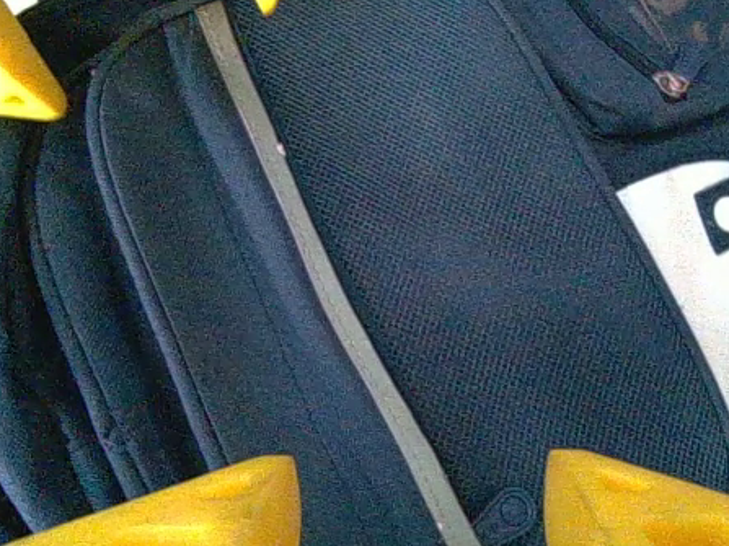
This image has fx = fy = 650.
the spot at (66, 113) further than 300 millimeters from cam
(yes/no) no
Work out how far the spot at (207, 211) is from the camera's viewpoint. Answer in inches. 8 inches
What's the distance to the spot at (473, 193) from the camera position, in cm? 22 centimeters
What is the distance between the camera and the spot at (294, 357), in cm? 19 centimeters
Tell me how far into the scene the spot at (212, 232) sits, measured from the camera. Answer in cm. 20 centimeters
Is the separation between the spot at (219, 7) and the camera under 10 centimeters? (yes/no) no
